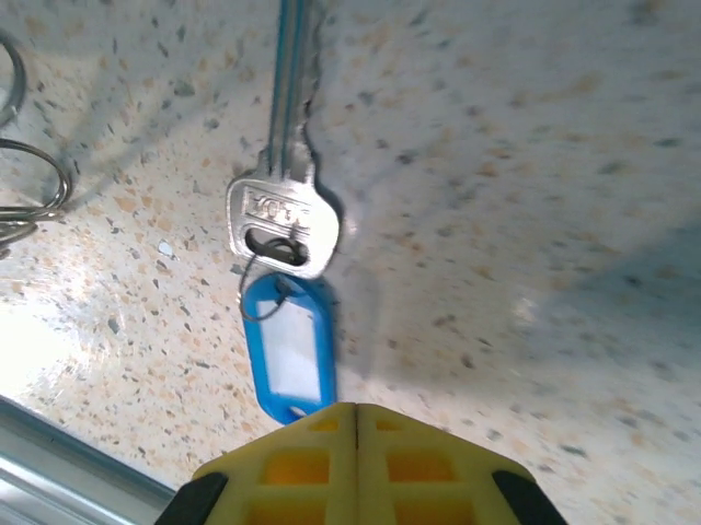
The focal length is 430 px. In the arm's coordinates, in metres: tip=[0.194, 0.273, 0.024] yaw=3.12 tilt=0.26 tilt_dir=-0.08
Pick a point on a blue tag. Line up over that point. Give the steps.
Blue tag: at (290, 350)
Going straight down, the gripper lands at: (372, 383)
Gap right in the picture ≈ -0.019 m
Gap up in the picture ≈ 0.009 m
Picture right, in the arm's axes = (cos(yaw), sin(yaw)) = (cos(3.12), sin(3.12)) = (-1.000, 0.022)
Picture up, in the arm's axes = (-sin(yaw), cos(yaw)) = (-0.022, -1.000)
Move = gap right × picture right + gap up × picture up = -0.019 × (-1.000, 0.022) + 0.009 × (-0.022, -1.000) = (0.019, -0.009) m
Goal = tip + move = (0.194, 0.273) + (0.019, -0.009) = (0.213, 0.264) m
Distance to move = √(0.019² + (-0.009)²) = 0.021 m
Lined up to begin with (within 0.02 m)? 0.021 ≥ 0.02, so no
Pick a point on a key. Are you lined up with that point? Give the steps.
Key: at (283, 224)
Going straight down, the gripper lands at: (372, 383)
Gap right in the picture ≈ -0.019 m
Gap up in the picture ≈ 0.041 m
Picture right, in the arm's axes = (cos(yaw), sin(yaw)) = (cos(3.12), sin(3.12)) = (-1.000, 0.022)
Picture up, in the arm's axes = (-sin(yaw), cos(yaw)) = (-0.022, -1.000)
Move = gap right × picture right + gap up × picture up = -0.019 × (-1.000, 0.022) + 0.041 × (-0.022, -1.000) = (0.018, -0.041) m
Goal = tip + move = (0.194, 0.273) + (0.018, -0.041) = (0.212, 0.232) m
Distance to move = √(0.018² + (-0.041)²) = 0.045 m
Lined up (within 0.02 m)? 0.045 ≥ 0.02, so no
